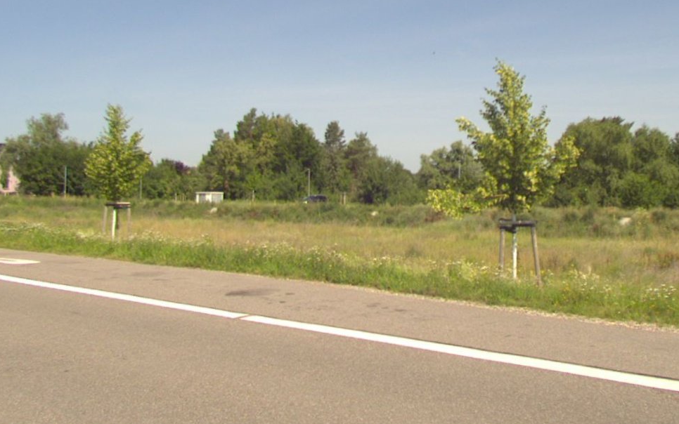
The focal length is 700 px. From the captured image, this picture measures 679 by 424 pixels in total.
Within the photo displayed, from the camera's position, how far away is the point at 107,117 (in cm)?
1977

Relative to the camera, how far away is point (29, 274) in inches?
489

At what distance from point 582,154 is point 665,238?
41044 millimetres

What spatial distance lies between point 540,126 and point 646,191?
57255 mm

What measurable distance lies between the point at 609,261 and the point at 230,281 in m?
25.1

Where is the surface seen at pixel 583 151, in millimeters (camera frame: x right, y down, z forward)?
(3878, -930, 10933)

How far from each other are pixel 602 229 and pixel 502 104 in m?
42.0

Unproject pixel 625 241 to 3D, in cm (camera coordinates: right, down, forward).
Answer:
(1962, 196, 4750)

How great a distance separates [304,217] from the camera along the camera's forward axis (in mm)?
71299

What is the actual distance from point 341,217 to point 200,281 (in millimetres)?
56408

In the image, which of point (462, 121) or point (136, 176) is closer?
point (462, 121)

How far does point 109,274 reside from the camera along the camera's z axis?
1238 centimetres

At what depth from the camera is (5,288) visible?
10583 millimetres

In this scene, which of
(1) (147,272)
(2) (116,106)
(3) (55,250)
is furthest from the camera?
(2) (116,106)

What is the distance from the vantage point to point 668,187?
72084mm

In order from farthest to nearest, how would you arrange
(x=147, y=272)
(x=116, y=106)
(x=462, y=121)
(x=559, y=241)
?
(x=559, y=241), (x=116, y=106), (x=147, y=272), (x=462, y=121)

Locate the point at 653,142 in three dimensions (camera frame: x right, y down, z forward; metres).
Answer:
(33.33, -7.15, 72.74)

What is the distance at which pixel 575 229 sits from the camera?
51.7 metres

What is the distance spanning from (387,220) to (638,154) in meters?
30.6

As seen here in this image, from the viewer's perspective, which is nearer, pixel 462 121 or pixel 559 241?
pixel 462 121

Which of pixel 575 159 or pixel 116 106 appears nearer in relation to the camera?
pixel 575 159

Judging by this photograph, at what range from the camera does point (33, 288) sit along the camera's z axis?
10.6 meters

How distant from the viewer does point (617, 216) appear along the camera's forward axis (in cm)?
5174
